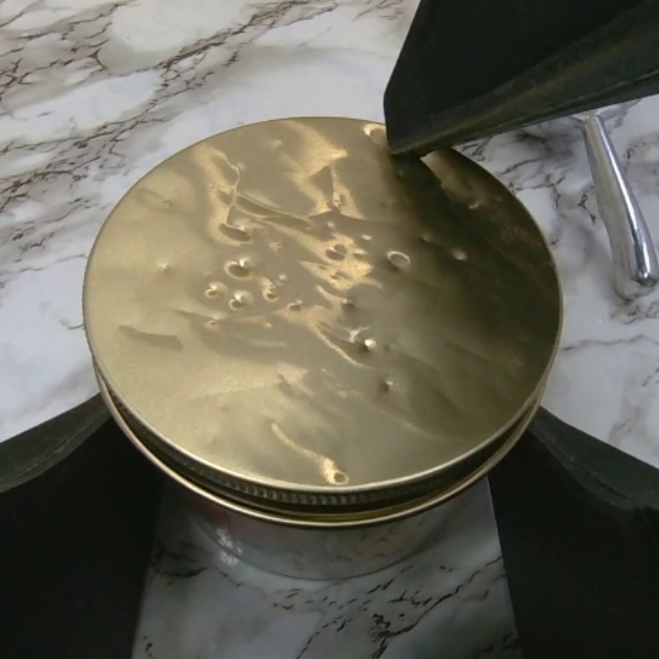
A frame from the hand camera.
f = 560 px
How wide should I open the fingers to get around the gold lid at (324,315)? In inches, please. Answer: 3.1 in
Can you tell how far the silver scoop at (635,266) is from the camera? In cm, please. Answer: 17.6 cm
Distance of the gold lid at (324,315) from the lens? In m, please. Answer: 0.091 m
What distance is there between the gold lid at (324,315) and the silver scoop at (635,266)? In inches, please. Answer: 5.0 in
